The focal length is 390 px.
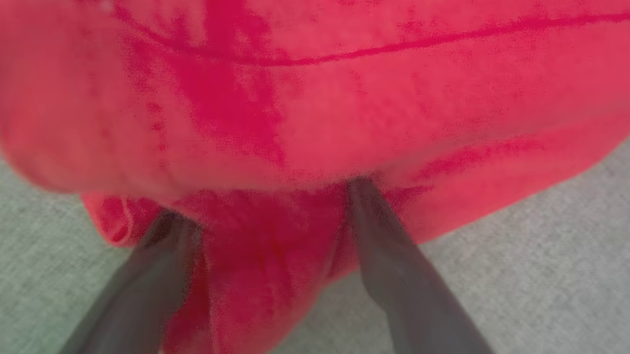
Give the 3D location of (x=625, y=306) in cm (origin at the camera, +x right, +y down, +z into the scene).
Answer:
(9.2, 3.9, 11.8)

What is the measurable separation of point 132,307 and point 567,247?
0.110 metres

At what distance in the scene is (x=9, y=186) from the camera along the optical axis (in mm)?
82

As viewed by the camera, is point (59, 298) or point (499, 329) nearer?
point (59, 298)

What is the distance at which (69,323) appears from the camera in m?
0.086

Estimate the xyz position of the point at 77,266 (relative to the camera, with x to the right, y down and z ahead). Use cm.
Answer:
(-5.4, 2.0, 8.5)

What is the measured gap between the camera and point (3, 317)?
0.274ft

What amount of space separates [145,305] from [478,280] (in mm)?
82

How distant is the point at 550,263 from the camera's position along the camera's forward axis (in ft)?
0.357

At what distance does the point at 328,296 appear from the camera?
3.78 inches

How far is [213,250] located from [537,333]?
9.2 centimetres

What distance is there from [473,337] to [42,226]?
90 mm

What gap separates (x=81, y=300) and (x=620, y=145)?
145 millimetres

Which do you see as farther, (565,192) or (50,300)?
(565,192)

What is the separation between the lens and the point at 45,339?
0.085 m

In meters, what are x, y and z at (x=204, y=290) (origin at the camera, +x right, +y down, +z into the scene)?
(-0.026, 0.027, 0.091)

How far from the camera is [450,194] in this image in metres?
0.102

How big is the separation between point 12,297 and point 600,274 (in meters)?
0.153

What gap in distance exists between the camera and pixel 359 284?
0.319 feet

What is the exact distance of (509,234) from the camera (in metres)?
0.105

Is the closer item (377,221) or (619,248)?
(377,221)
